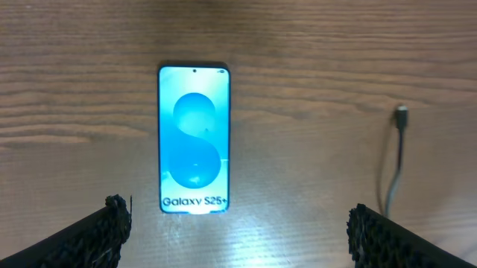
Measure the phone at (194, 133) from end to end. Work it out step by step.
Real size ≈ 16.3 cm
Endpoints: (194, 62), (194, 214)
Apparent size = 214 − 62 = 152 px
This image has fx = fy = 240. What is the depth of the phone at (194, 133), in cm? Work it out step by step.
Depth = focal length × real size / apparent size = 240 × 16.3 / 152 = 25.7 cm
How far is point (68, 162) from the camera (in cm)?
24.8
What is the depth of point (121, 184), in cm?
25.8
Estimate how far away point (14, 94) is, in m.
0.24
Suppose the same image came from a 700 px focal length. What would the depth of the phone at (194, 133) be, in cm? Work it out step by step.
Depth = focal length × real size / apparent size = 700 × 16.3 / 152 = 75.1 cm
